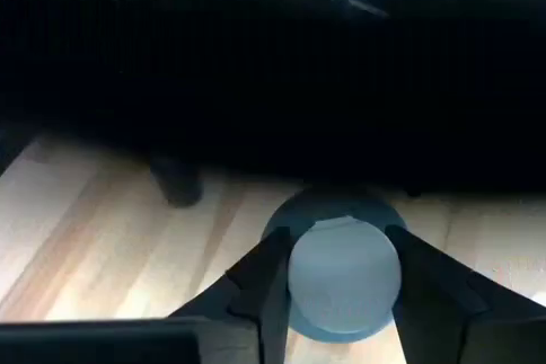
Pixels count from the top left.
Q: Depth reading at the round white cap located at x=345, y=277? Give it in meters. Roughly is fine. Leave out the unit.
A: 0.08
